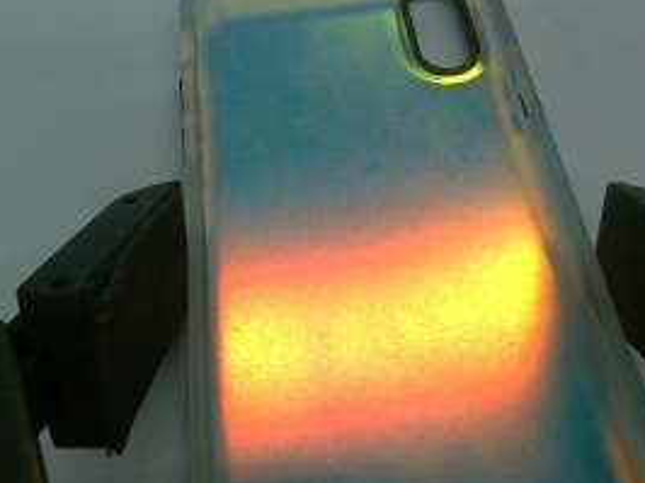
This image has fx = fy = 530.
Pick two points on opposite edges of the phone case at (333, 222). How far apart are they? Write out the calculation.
True span ≈ 6.6 cm
Edge pixels: (188, 226), (578, 216)
Span in pixels = sqrt((578 - 188)^2 + (226 - 216)^2) = 390 px
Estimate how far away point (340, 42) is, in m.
0.106
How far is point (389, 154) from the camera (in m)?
0.094
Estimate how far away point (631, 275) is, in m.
0.083
